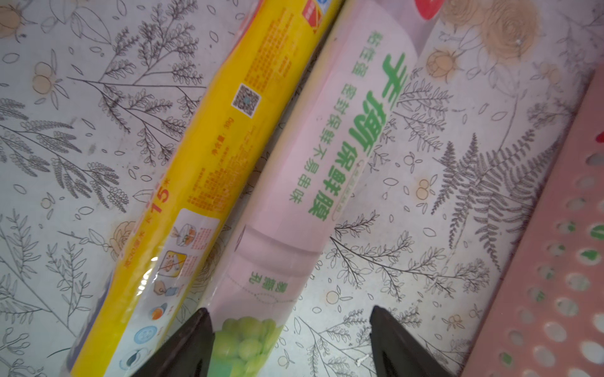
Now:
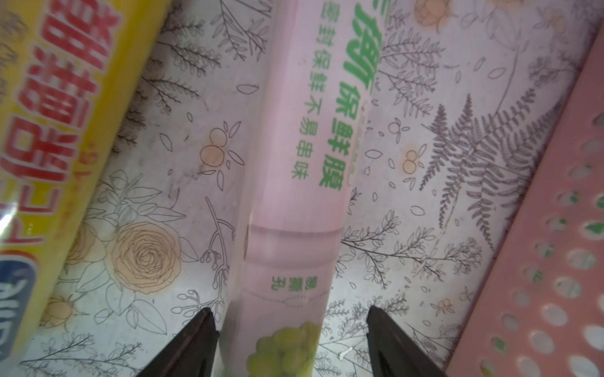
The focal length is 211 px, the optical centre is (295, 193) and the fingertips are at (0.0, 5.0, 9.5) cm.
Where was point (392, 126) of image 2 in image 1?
[407, 158]
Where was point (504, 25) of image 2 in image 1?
[504, 77]
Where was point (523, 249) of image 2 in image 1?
[527, 271]
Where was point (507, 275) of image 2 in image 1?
[513, 295]
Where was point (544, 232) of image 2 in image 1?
[545, 257]
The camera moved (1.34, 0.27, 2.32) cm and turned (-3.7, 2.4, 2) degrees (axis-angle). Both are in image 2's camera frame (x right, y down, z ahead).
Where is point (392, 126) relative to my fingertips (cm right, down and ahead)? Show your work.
Match in image 1: (407, 158)
Lens distortion: small
With the camera's turn undone = (407, 158) rotated by (3.7, -2.4, -2) degrees = (396, 141)
Shift in y = 141 − 126 = 15 px
Pixels from centre = 141 − 193 = -52 px
Depth = (focal length × move down − pixels from centre × move ahead) / shift = (211 × 0.27 − (-52) × 2.32) / 15 = (56.97 − (-120.64)) / 15 = 177.61 / 15 = 11.8 cm
Right of the camera ≈ 5.5 cm
Down from the camera ≈ -3.6 cm
Offset = (right, down, depth) − fingertips = (5.5, -3.6, 11.8) − (0.0, 5.0, 9.5) = (5.5, -8.6, 2.3) cm
Is that point where the fingertips would close? no
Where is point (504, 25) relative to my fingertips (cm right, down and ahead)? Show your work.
Match in image 1: (504, 77)
Lens distortion: small
With the camera's turn undone = (504, 77) rotated by (3.7, -2.4, -2) degrees = (490, 56)
Shift in y = 56 − 25 = 31 px
Pixels from centre = 56 − 193 = -137 px
Depth = (focal length × move down − pixels from centre × move ahead) / shift = (211 × 0.27 − (-137) × 2.32) / 31 = (56.97 − (-317.84)) / 31 = 374.81 / 31 = 12.1 cm
Right of the camera ≈ 11.9 cm
Down from the camera ≈ -9.1 cm
Offset = (right, down, depth) − fingertips = (11.9, -9.1, 12.1) − (0.0, 5.0, 9.5) = (11.9, -14.1, 2.6) cm
Is that point where the fingertips would close? no
